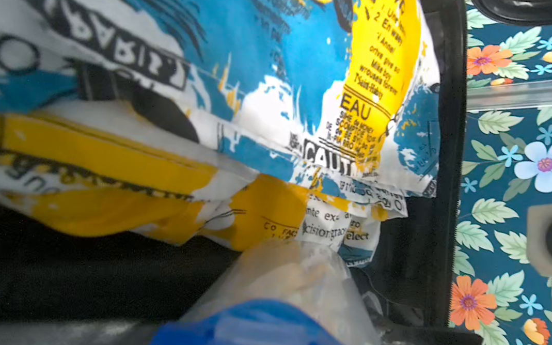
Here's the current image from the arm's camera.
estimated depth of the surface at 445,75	32 centimetres.
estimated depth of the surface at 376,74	19 centimetres.
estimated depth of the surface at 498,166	64 centimetres.
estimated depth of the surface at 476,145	67 centimetres.
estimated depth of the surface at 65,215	9 centimetres.
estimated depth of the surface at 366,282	29 centimetres.
